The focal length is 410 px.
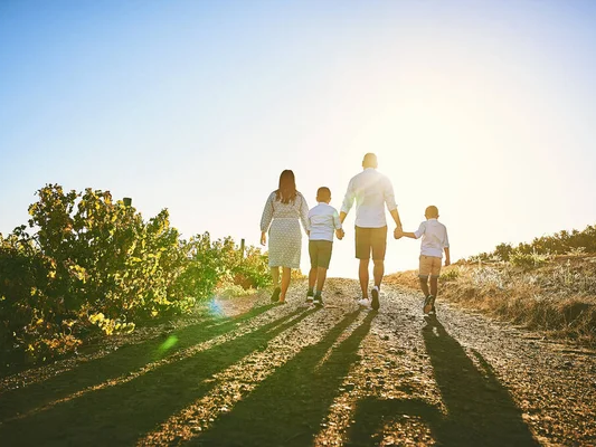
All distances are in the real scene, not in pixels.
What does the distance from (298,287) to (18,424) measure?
9.12 metres

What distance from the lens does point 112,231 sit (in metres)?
4.66

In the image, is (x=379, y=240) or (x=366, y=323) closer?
(x=366, y=323)

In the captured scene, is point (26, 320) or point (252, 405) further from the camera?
point (26, 320)

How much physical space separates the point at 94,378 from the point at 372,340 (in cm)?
252

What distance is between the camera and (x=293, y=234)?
7714 mm

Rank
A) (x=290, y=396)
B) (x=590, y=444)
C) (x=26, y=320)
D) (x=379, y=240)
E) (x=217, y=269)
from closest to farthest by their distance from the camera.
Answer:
(x=590, y=444)
(x=290, y=396)
(x=26, y=320)
(x=379, y=240)
(x=217, y=269)

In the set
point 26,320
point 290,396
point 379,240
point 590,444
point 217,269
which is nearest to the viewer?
point 590,444

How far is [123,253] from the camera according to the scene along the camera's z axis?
15.8ft

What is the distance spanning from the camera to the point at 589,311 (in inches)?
203

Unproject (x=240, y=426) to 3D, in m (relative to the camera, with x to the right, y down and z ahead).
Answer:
(-0.30, 1.06, 2.13)

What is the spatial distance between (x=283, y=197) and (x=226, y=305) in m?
2.30

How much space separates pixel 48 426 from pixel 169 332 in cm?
246

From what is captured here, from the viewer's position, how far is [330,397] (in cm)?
255

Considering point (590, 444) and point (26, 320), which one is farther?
point (26, 320)

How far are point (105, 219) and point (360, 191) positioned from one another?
420 cm

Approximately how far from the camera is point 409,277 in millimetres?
13944

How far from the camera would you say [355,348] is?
3787 mm

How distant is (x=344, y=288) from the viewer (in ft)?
35.5

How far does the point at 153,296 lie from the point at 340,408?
3.85 metres

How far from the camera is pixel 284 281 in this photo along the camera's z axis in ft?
24.0

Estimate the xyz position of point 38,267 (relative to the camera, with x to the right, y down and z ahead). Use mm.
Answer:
(-2313, 396, 3707)

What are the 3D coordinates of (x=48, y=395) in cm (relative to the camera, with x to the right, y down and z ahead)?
(-158, 109, 264)
